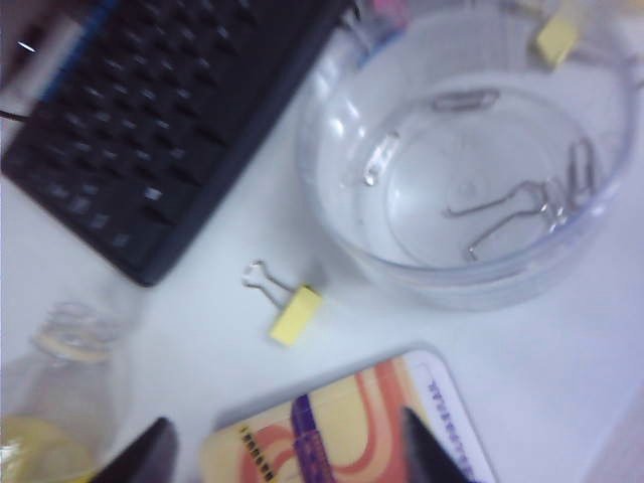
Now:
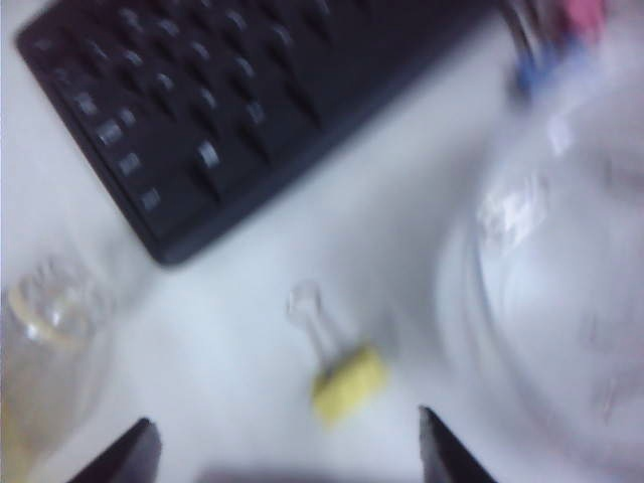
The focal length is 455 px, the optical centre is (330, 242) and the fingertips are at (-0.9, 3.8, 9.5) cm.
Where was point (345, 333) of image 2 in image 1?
[289, 284]
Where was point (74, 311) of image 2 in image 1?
[89, 334]
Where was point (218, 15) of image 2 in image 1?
[135, 96]
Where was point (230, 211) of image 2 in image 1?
[182, 229]
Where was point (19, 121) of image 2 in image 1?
[16, 226]
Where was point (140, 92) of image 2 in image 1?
[94, 168]
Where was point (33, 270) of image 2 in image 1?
[50, 317]
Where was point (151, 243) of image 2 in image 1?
[132, 272]
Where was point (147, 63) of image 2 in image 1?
[94, 147]
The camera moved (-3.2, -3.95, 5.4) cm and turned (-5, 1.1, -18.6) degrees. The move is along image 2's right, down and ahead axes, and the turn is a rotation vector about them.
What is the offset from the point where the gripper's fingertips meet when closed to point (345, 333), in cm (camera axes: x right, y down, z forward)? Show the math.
Match in image 1: (289, 284)
Lens distortion: small
With the camera's turn undone = (289, 284) rotated by (5, -1.1, 18.6) degrees = (276, 228)
Parallax in y = 228 − 333 = -105 px
Pixels from centre = 228 − 242 = -14 px
Depth = (focal length × move down − pixels from centre × move ahead) / parallax = (455 × (-3.95) − (-14) × 5.4) / (-105) = (-1797.25 − (-75.6)) / (-105) = -1721.65 / (-105) = 16.4 cm
Right of the camera = (x − centre x) × depth / focal length = (345 − 330) × 16.4 / 455 = 0.5 cm
Down from the camera = (y − centre y) × depth / focal length = (333 − 242) × 16.4 / 455 = 3.3 cm
From the fingertips = (right, down, depth) − fingertips = (0.5, 3.3, 16.4) − (-0.9, 3.8, 9.5) = (1.4, -0.5, 6.9) cm
Would the fingertips close on that exact spot? no
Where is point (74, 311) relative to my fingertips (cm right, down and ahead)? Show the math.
Match in image 1: (89, 334)
Lens distortion: small
With the camera's turn undone = (89, 334) rotated by (5, -1.1, 18.6) degrees = (69, 212)
Parallax in y = 212 − 311 = -99 px
Pixels from centre = 212 − 242 = -30 px
Depth = (focal length × move down − pixels from centre × move ahead) / parallax = (455 × (-3.95) − (-30) × 5.4) / (-99) = (-1797.25 − (-162)) / (-99) = -1635.25 / (-99) = 16.5 cm
Right of the camera = (x − centre x) × depth / focal length = (74 − 330) × 16.5 / 455 = -9.3 cm
Down from the camera = (y − centre y) × depth / focal length = (311 − 242) × 16.5 / 455 = 2.5 cm
From the fingertips = (right, down, depth) − fingertips = (-9.3, 2.5, 16.5) − (-0.9, 3.8, 9.5) = (-8.4, -1.3, 7.0) cm
Would the fingertips close on that exact spot? no
